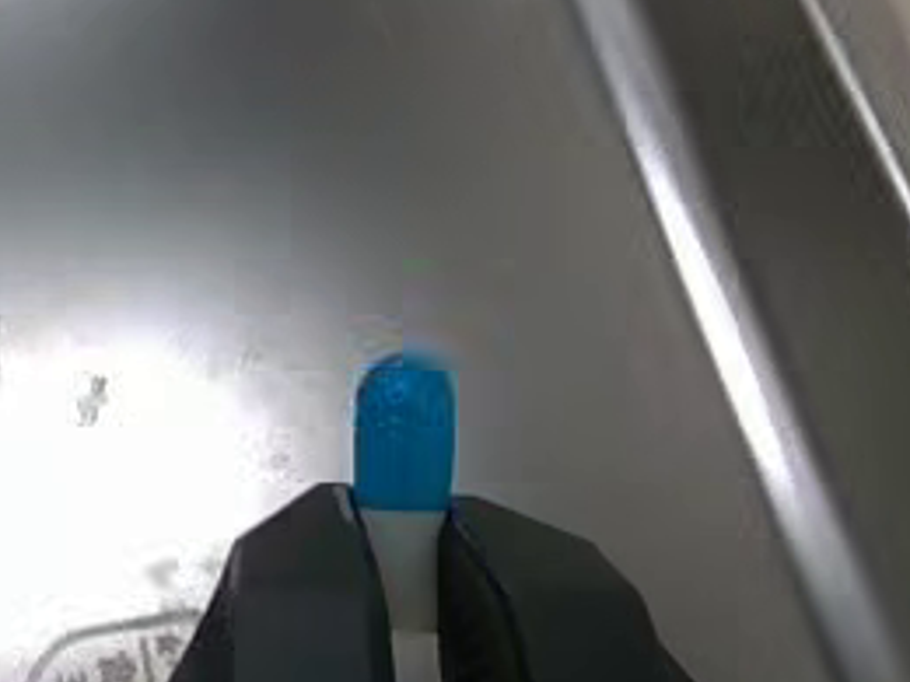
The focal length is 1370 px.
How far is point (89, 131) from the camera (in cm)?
18.9
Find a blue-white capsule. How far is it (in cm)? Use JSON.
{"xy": [397, 431], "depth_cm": 9.3}
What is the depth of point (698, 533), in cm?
17.1
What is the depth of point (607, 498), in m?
0.172
